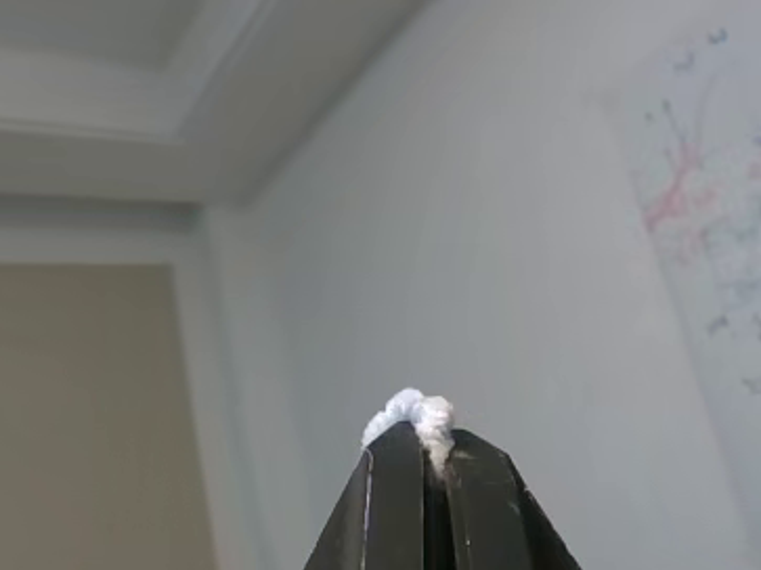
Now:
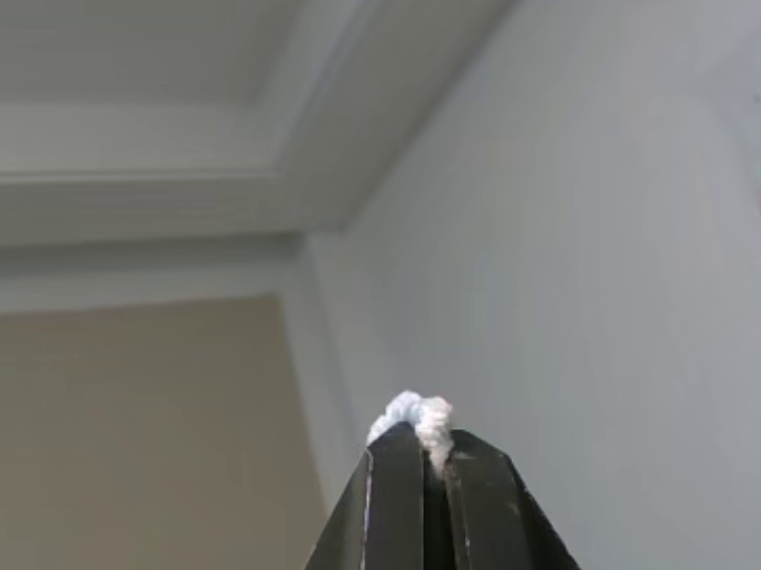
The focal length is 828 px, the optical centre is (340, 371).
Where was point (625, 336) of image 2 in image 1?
[510, 335]
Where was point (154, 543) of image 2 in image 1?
[21, 513]
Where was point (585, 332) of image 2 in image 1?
[473, 328]
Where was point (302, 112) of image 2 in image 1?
[210, 81]
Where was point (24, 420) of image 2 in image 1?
out of view
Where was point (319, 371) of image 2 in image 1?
[208, 348]
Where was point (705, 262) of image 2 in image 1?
[589, 269]
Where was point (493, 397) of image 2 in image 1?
[379, 385]
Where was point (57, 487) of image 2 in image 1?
out of view
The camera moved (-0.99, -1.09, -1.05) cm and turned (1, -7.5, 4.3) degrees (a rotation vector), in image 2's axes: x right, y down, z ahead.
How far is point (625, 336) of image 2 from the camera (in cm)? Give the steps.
Match in image 1: (510, 335)
Lens distortion: small
With the camera's turn undone = (510, 335) rotated by (-1, 7.5, -4.3) degrees = (624, 331)
Parallax in y = 331 - 336 = -5 px, too small to triangulate
Estimated depth ≈ 169.9 cm
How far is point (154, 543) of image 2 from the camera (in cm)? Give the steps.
Match in image 1: (21, 513)
Lens distortion: small
With the camera's turn undone = (21, 513) rotated by (-1, 7.5, -4.3) degrees = (151, 541)
Parallax in x = 151 - 154 = -3 px, too small to triangulate
Estimated depth ≈ 220.2 cm
